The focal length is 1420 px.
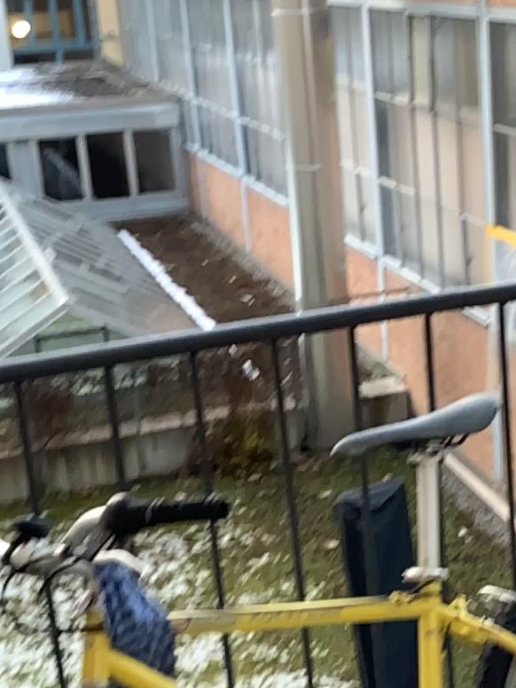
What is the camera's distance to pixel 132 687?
1.91m

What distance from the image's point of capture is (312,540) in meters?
2.10

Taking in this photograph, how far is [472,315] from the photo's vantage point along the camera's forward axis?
222 centimetres

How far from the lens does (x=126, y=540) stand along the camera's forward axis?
6.39 feet

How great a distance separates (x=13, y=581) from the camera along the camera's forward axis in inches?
74.3

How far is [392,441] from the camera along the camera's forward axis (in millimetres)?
2152

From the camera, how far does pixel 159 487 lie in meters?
2.08

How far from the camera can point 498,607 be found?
225cm

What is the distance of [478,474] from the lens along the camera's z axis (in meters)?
2.27
